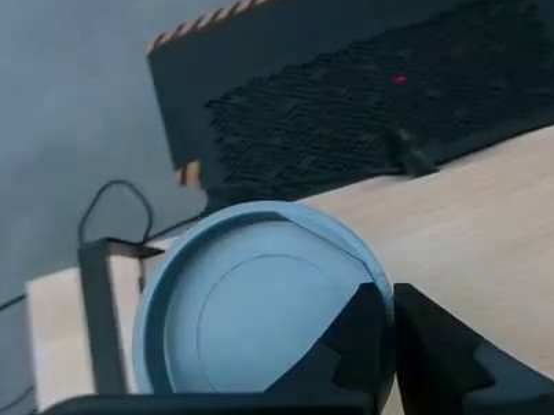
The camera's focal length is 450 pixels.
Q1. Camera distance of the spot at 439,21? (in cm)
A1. 60.6 cm

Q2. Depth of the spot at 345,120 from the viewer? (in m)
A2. 0.611 m

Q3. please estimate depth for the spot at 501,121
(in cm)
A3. 54.8 cm

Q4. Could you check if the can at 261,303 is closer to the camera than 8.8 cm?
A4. no

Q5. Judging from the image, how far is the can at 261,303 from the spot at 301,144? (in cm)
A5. 52.0 cm

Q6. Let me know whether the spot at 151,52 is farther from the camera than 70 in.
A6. no

